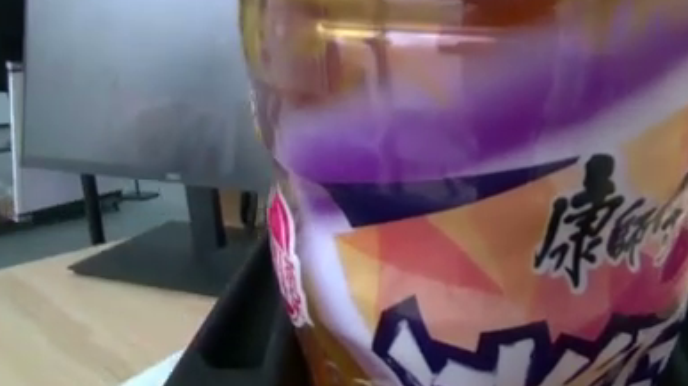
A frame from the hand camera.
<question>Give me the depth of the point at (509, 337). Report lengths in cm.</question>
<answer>About 6.6cm from the camera.</answer>
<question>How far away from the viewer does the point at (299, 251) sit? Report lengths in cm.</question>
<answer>It's about 7.6cm away.</answer>
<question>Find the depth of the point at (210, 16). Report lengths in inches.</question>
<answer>27.0in, roughly.</answer>
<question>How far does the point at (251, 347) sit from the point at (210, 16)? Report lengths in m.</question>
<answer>0.650m</answer>
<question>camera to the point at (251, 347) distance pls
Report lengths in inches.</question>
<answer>Estimated at 3.5in.</answer>
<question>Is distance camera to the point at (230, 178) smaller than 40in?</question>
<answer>yes</answer>
